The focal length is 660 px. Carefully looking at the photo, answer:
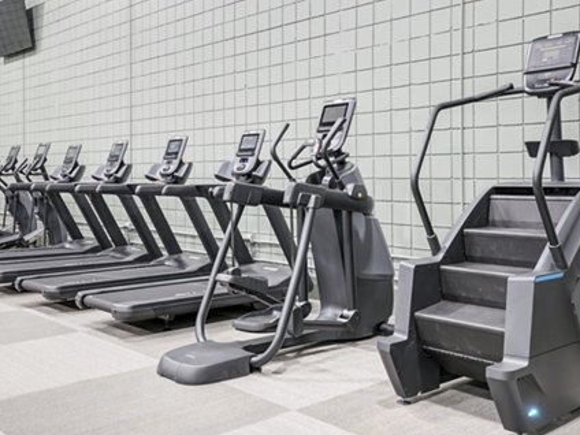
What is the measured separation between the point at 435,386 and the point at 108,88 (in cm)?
577

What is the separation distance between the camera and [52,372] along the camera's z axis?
3.15 m

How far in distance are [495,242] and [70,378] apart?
202cm

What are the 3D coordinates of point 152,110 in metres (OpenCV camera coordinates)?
(-1.44, -1.13, 6.82)

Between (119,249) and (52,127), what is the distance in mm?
3205

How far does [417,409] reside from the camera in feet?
8.78

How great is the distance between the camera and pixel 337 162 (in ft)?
12.2

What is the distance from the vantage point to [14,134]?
9.43 meters

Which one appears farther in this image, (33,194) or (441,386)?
(33,194)

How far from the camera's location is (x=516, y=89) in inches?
117

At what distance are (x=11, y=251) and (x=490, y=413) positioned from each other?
5.22 m

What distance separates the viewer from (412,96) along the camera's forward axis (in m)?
4.41

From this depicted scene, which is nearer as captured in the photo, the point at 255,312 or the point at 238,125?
the point at 255,312

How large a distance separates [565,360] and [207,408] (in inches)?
54.6

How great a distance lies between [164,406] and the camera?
267cm

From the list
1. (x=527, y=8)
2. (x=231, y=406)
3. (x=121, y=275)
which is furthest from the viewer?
(x=121, y=275)

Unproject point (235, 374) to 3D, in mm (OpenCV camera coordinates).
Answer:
(-249, 717, 3035)

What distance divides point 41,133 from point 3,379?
6.38m

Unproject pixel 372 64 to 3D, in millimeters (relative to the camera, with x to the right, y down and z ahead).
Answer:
(579, -1071, 4629)

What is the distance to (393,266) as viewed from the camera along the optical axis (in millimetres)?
4138

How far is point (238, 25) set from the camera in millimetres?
5743

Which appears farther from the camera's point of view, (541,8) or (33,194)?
(33,194)

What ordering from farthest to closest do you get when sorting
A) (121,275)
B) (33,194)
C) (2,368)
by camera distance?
(33,194), (121,275), (2,368)
